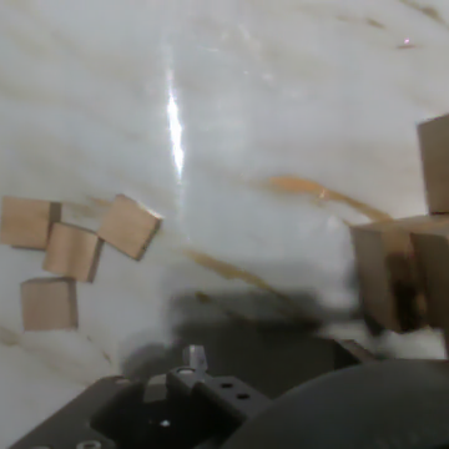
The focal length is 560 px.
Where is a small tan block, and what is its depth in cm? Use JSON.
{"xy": [130, 225], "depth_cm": 34.7}
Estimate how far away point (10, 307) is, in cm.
37.9
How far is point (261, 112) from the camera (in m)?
0.373
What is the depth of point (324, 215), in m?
0.374
